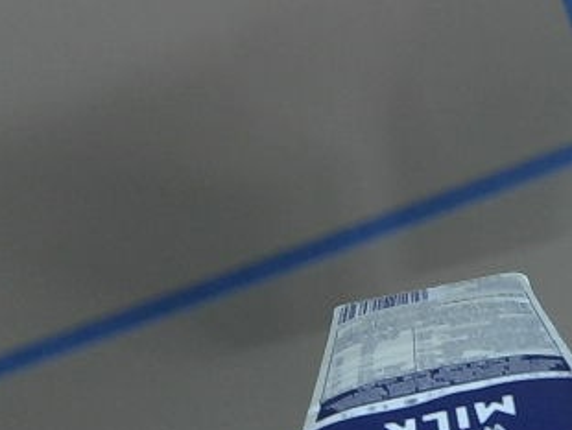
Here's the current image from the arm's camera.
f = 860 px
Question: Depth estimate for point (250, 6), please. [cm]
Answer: 37.2

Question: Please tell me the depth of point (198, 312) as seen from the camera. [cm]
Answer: 38.8

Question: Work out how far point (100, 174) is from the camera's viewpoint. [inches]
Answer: 15.2

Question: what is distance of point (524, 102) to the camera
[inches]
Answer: 14.3

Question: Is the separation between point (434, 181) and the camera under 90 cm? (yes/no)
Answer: Yes.

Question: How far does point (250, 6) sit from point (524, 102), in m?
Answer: 0.127

